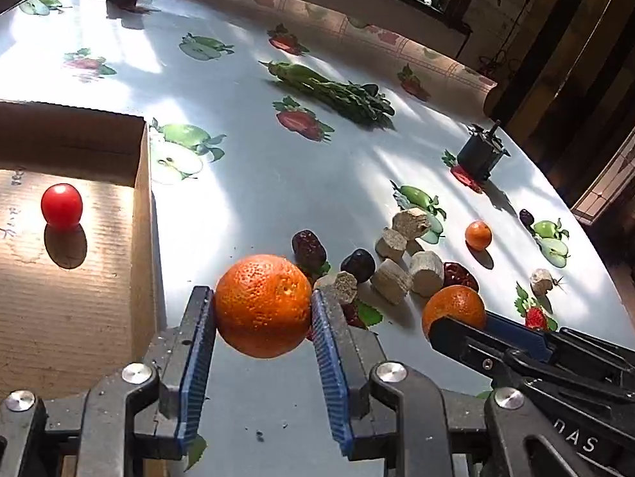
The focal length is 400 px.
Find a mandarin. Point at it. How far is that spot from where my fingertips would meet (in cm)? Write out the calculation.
Where the fingertips would meet: pixel (263, 296), depth ~ 13.1 cm
Mandarin: pixel (264, 292), depth ~ 11.3 cm
Forward = object depth - fingertip depth = 11.3 - 13.1 = -1.8 cm
Right of the fingertips ~ 0.0 cm
Down from the fingertips ~ -0.6 cm
Distance = sqrt(forward**2 + right**2 + down**2) = sqrt((-1.8)**2 + 0.0**2 + (-0.6)**2) = 1.9 cm
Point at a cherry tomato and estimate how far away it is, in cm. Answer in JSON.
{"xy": [60, 202], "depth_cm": 23.1}
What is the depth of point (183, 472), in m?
0.165
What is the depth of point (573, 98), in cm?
114.3
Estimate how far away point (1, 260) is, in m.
0.208
